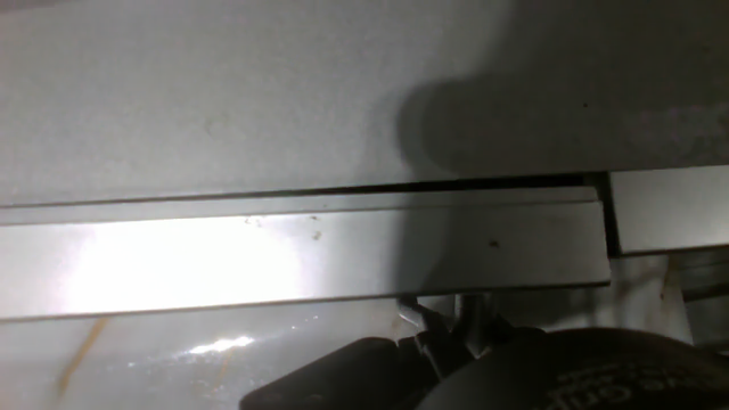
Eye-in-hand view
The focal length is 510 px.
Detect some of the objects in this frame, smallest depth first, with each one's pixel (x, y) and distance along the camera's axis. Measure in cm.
silver metal drawer: [373, 245], 12.9 cm
silver metal drawer: [656, 211], 14.6 cm

